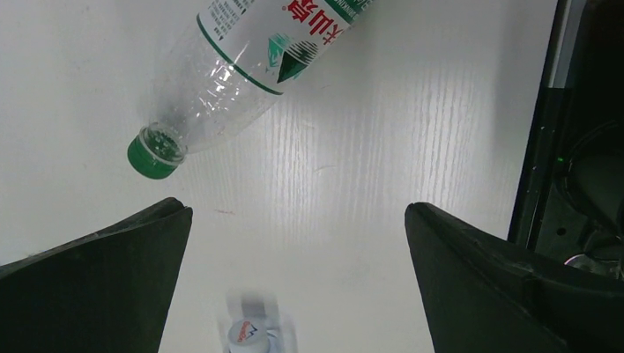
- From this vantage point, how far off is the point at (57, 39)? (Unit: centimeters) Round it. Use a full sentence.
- From the viewpoint of this photo, the point at (57, 39) is 25 centimetres away.
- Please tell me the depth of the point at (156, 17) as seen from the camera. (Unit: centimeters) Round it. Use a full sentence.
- The z-distance from the camera to the point at (156, 17) is 24 centimetres.
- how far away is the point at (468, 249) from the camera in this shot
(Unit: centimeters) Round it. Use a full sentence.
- From the viewpoint of this photo, the point at (468, 249) is 10 centimetres away.
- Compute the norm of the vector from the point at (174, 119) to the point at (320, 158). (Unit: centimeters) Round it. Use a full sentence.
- The vector from the point at (174, 119) to the point at (320, 158) has a length of 10 centimetres.
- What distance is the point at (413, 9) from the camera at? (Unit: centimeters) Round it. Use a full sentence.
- The camera is separated from the point at (413, 9) by 22 centimetres.
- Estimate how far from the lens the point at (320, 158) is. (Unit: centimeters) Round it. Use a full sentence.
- Judging by eye, the point at (320, 158) is 27 centimetres from the camera.
